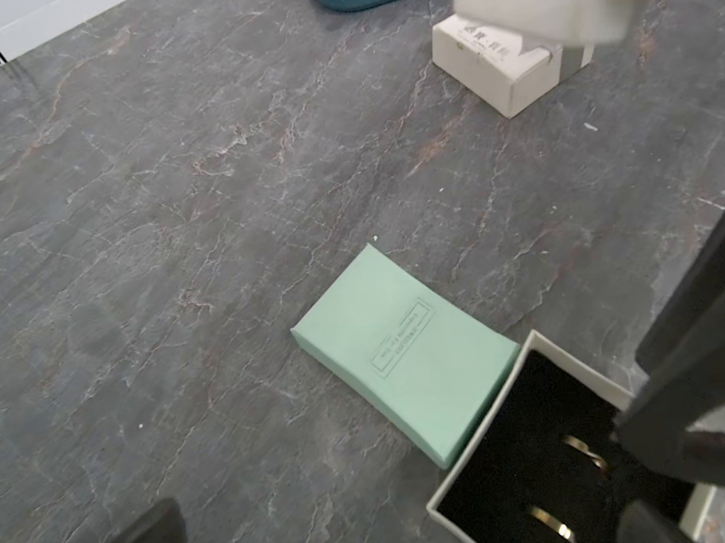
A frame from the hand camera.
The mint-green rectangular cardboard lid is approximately 48 mm in width.
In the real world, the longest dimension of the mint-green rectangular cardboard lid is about 80 mm.
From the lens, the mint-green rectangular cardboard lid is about 176 mm away.
